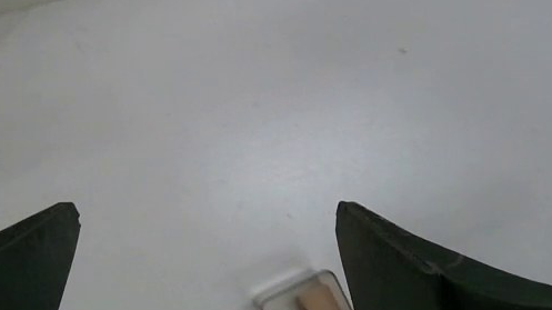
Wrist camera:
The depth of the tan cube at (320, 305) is 45.5 centimetres.
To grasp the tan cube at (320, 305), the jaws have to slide right.
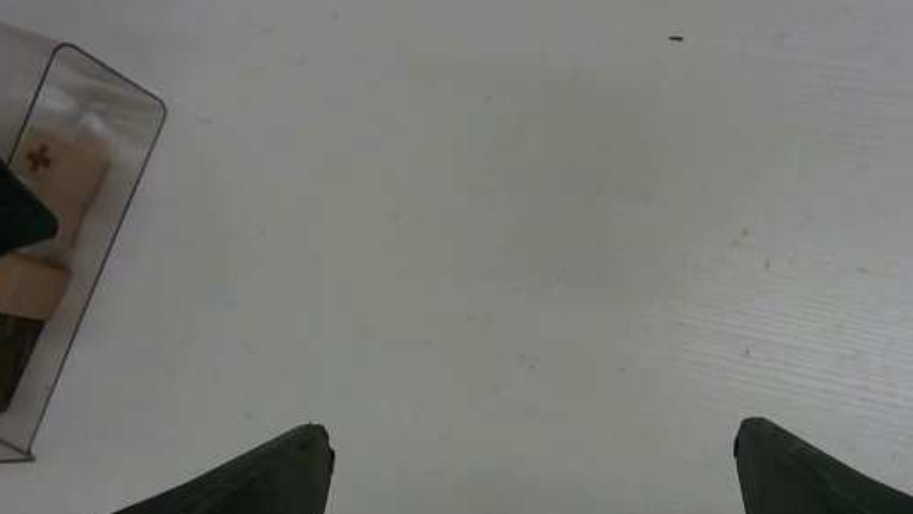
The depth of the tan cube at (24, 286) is 39.0 centimetres.
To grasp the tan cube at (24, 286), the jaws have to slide left.
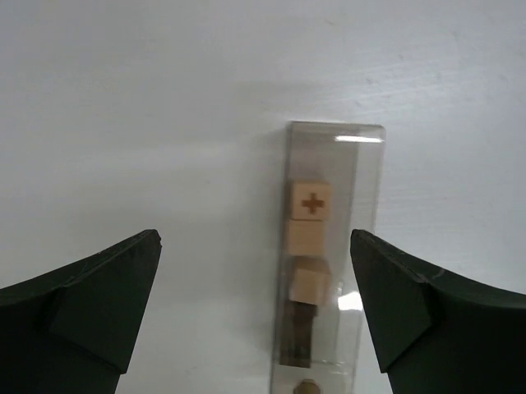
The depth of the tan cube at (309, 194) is 25.6 centimetres.
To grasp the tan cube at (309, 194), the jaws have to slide right.
